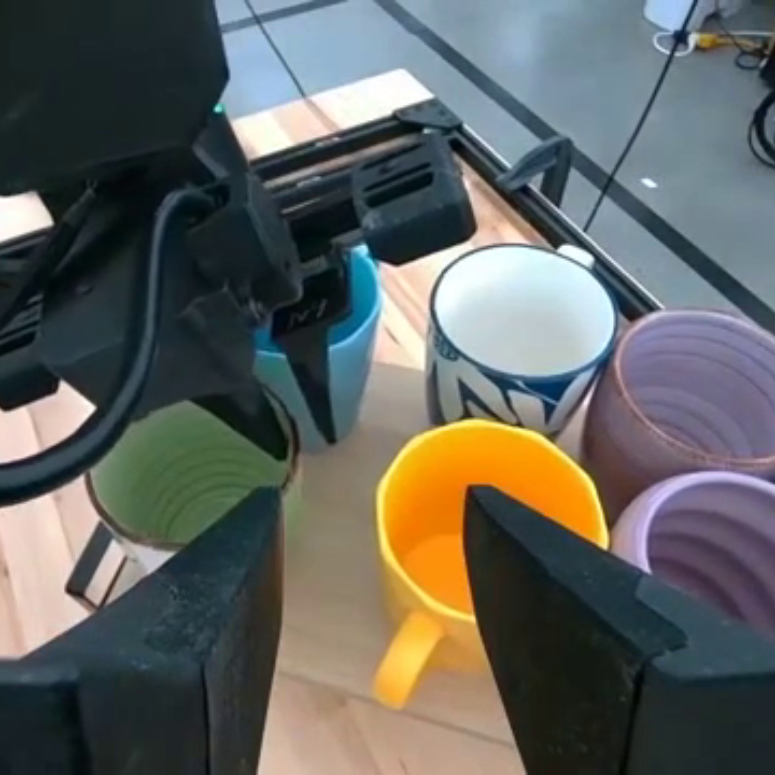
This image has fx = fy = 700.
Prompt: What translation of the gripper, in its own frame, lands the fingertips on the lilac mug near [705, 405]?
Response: Using the gripper's own axes, the move from the fingertips to the lilac mug near [705, 405] is 18.6 cm right, 7.4 cm down and 23.0 cm forward.

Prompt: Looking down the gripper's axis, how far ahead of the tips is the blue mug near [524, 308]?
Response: In the pointing direction, the distance still to close between the jaws and the blue mug near [524, 308] is 22.2 cm.

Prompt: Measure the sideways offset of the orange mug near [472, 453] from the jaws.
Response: To line the gripper up with the orange mug near [472, 453], it needs to move 5.9 cm right.

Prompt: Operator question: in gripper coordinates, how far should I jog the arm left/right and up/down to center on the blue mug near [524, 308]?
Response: Aligning the claw with the blue mug near [524, 308] in the gripper frame takes 8.7 cm right and 2.2 cm down.

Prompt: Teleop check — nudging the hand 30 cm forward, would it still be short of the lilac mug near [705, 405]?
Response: No.

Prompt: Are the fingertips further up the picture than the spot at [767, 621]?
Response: Yes.

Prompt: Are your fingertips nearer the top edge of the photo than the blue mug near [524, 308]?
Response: No.

